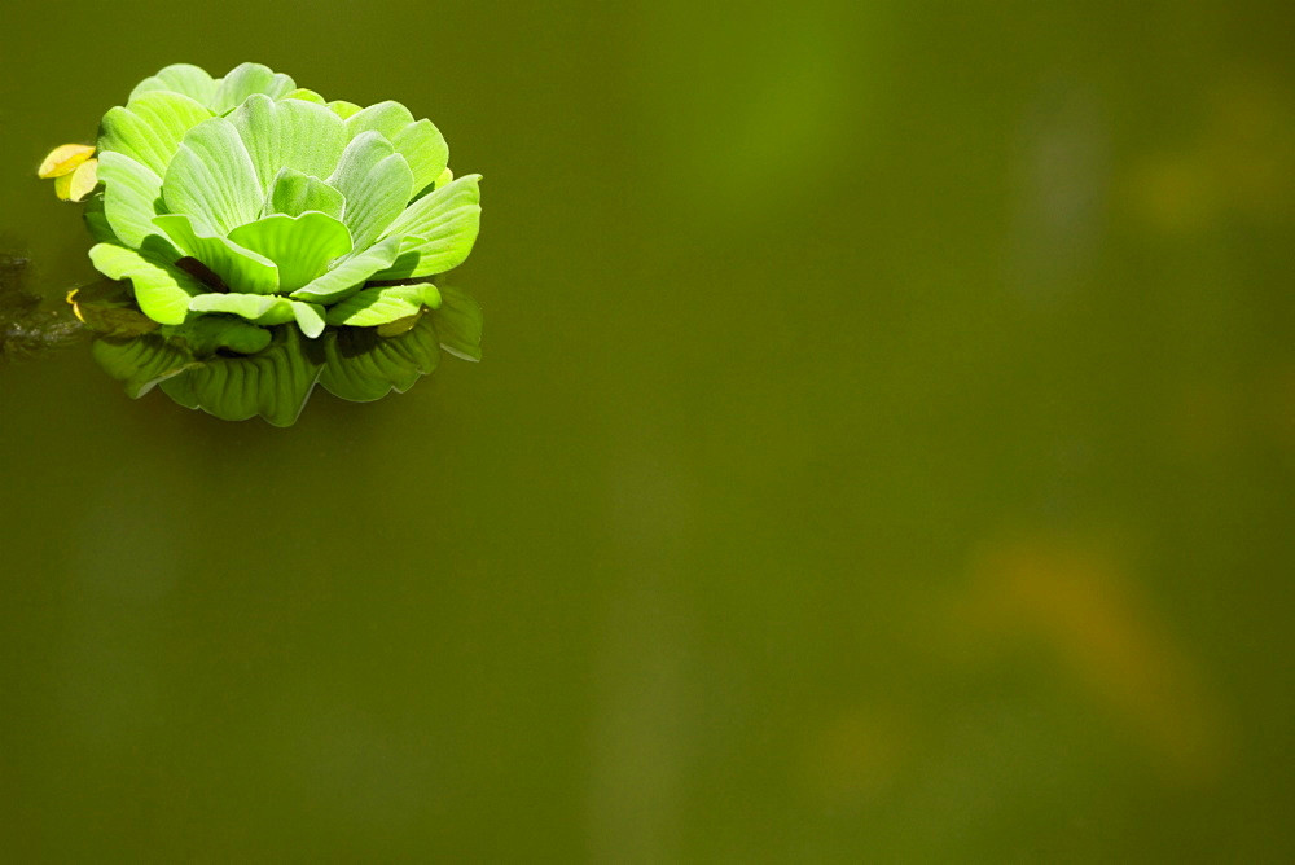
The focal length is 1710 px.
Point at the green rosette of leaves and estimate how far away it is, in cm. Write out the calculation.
Pixel: (276, 242)
Edge pixels: (93, 196), (478, 308)
Size in the image = √((478 - 93)² + (308 - 196)²) = 401 px
Real size ≈ 10.0 cm
Distance = focal length · real size / size in the image = 1710 · 10.0 / 401 = 42.6 cm
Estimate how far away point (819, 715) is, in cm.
44.6
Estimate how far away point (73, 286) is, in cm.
43.8
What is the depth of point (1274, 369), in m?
0.506
